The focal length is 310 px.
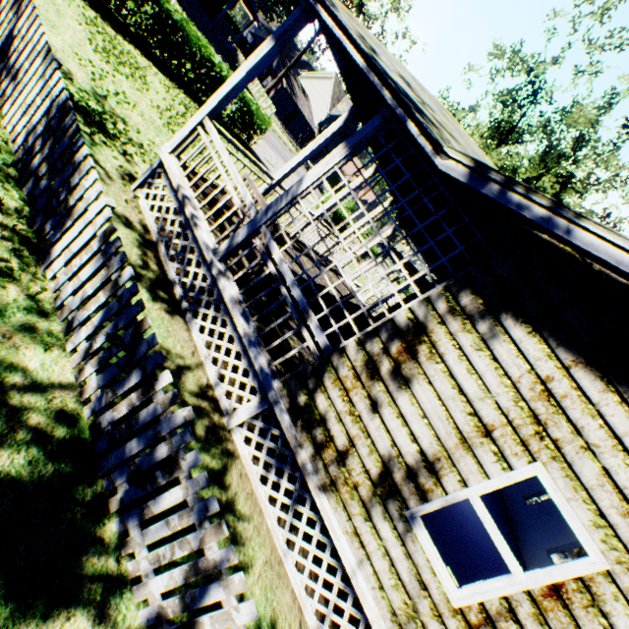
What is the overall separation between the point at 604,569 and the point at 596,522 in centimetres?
42

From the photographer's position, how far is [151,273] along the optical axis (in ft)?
17.7

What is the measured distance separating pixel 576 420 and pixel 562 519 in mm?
16937

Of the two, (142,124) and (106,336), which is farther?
(142,124)

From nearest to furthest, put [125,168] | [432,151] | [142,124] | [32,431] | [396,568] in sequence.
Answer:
[32,431]
[432,151]
[396,568]
[125,168]
[142,124]

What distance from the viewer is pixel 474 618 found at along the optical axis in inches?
134

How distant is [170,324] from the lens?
510 centimetres

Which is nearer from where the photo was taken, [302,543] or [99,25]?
[302,543]

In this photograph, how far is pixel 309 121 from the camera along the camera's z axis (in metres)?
50.5

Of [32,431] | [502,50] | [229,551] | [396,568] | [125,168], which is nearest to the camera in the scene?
[229,551]

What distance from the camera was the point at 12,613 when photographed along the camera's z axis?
223 centimetres

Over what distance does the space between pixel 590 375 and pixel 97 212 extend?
17.9 ft

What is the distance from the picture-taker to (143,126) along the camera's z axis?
27.1 ft

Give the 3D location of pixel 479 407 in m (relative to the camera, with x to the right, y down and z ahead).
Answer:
(1.85, 1.05, 3.54)

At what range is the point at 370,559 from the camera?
3885 millimetres

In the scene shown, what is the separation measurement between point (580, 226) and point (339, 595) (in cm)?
597

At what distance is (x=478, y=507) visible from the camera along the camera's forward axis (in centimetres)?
350

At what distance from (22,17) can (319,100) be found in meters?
58.4

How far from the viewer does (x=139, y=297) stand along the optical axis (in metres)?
4.86

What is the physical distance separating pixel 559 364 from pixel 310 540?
4.46m

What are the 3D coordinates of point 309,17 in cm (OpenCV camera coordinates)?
(-9, -472, 499)

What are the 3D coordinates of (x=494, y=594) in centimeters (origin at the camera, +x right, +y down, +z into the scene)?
(191, 297, 334)
